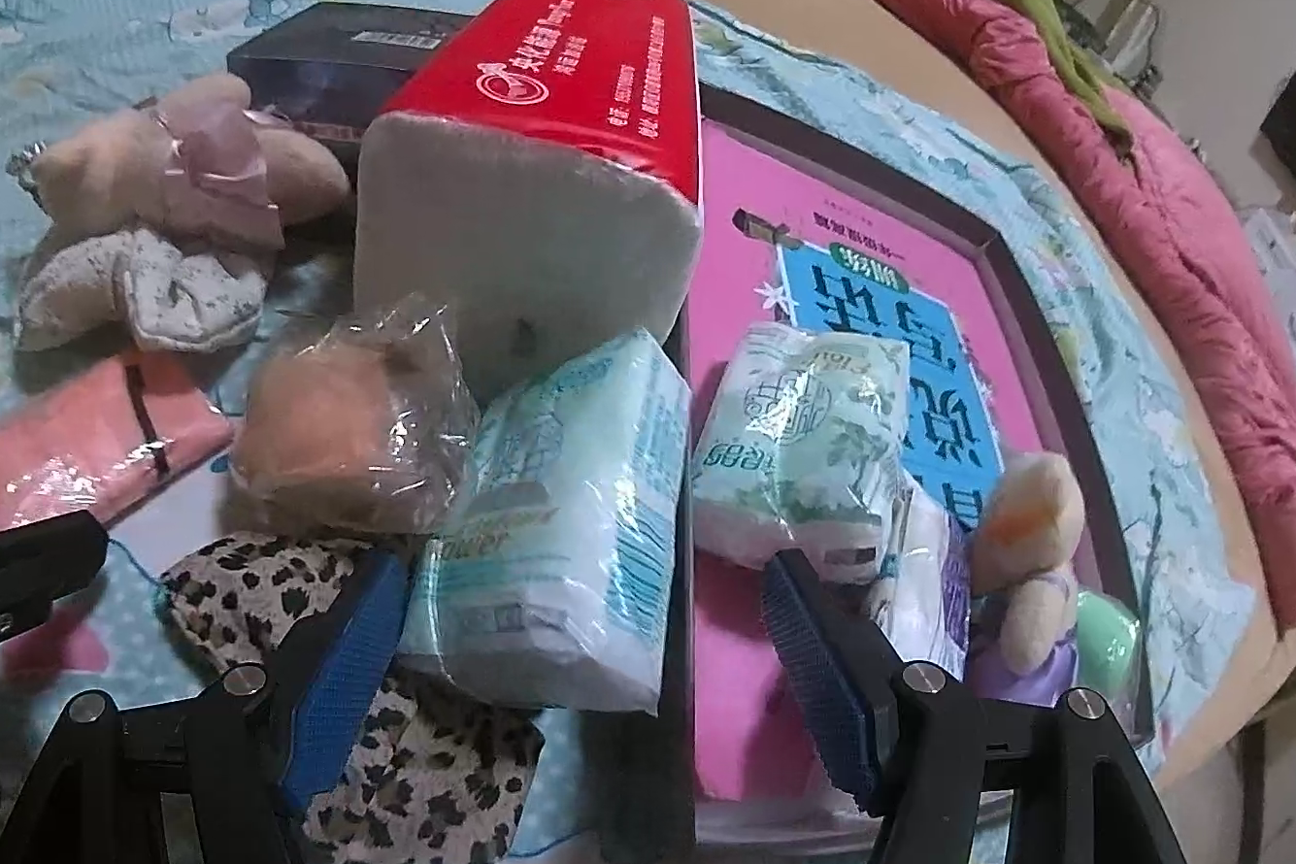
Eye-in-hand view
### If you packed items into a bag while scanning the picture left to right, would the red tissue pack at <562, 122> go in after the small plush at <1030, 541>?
No

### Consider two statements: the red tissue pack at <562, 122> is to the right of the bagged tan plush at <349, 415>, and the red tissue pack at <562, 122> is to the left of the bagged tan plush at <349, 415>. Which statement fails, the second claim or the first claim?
The second claim

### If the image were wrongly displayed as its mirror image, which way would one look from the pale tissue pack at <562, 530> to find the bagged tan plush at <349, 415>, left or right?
Right

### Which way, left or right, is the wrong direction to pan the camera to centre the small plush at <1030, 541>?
Left

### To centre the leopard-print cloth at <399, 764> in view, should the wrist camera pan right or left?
Left

